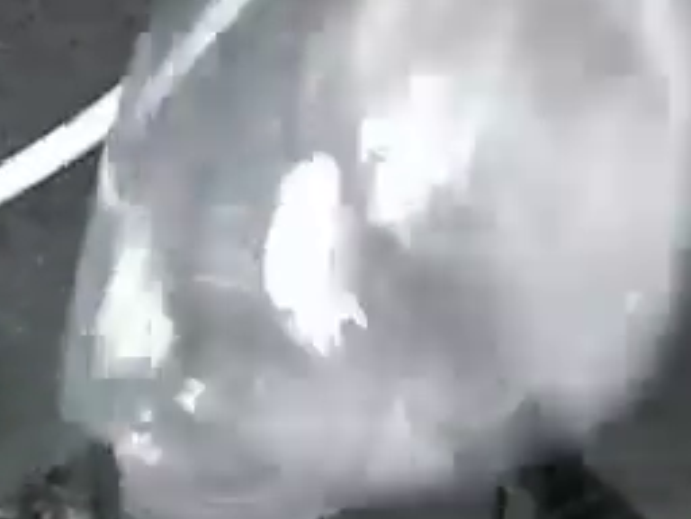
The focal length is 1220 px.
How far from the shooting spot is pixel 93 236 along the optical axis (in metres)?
0.16

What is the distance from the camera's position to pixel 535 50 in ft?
0.46

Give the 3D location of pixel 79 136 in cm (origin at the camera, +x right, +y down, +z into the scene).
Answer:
(-3.3, -1.5, 15.2)

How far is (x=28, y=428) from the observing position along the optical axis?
0.576 feet

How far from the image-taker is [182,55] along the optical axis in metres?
0.14

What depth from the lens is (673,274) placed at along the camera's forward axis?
0.522 feet

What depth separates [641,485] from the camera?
0.579 ft

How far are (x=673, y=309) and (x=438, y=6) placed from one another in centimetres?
5.2

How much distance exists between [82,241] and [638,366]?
0.247ft

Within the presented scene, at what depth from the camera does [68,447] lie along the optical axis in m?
0.18

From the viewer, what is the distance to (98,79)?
0.15m

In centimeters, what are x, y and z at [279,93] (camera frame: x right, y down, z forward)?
(-0.8, -1.9, 14.3)

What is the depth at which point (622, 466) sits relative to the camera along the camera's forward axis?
0.574 ft

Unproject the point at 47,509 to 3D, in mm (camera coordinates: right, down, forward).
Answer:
(-29, 25, 118)
